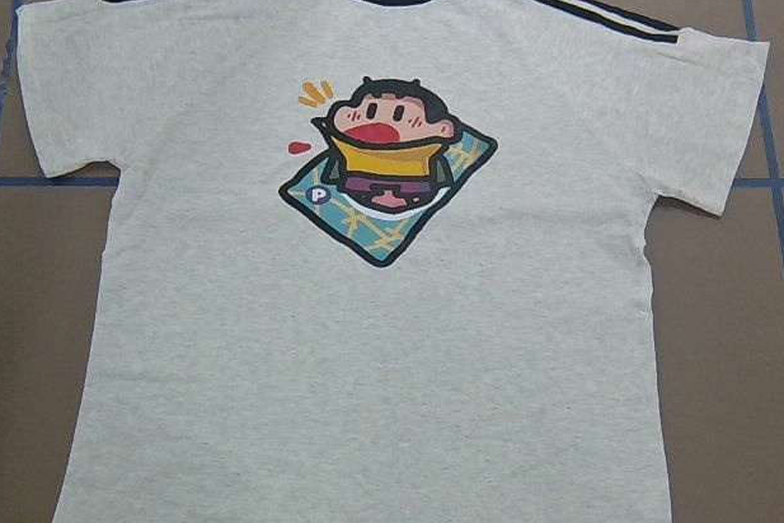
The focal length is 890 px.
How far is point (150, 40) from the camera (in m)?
0.958
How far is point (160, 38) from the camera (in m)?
0.941
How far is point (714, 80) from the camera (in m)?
0.939
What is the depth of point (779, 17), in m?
0.977
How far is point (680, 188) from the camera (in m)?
0.890
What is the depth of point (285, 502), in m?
0.786
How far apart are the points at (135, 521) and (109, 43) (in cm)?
50.2
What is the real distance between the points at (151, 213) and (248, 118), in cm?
14.3
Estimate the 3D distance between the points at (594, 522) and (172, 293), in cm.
44.4
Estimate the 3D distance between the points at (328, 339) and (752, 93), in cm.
51.5
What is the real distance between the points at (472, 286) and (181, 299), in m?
0.280
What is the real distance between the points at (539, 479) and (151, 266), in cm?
41.8
